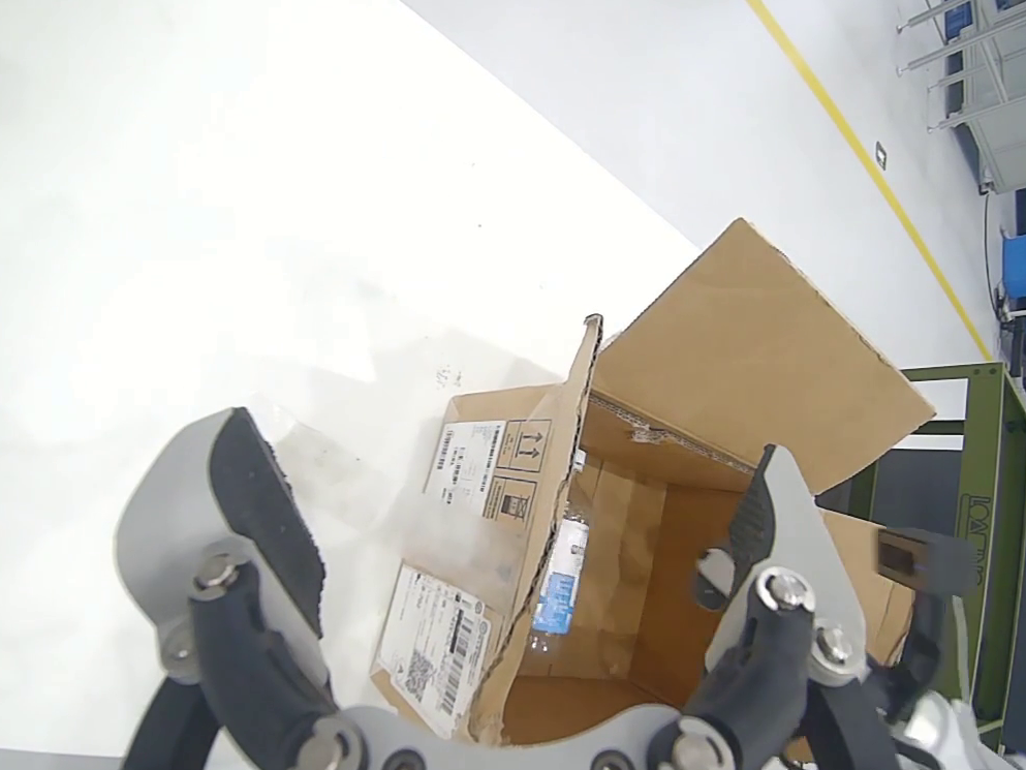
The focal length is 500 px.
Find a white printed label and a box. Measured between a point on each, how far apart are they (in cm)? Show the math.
White printed label: at (436, 632), depth ≈ 31.9 cm
Box: at (740, 359), depth ≈ 30.2 cm
Gap in the image plane ≈ 25.8 cm
Depth gap = 31.9 - 30.2 = 1.7 cm
Distance = √(gap in the image plane² + depth gap²) = √(25.8² + 1.7²) = 25.9 cm
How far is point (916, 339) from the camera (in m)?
2.832
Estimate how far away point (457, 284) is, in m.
0.428
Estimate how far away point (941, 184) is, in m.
3.075
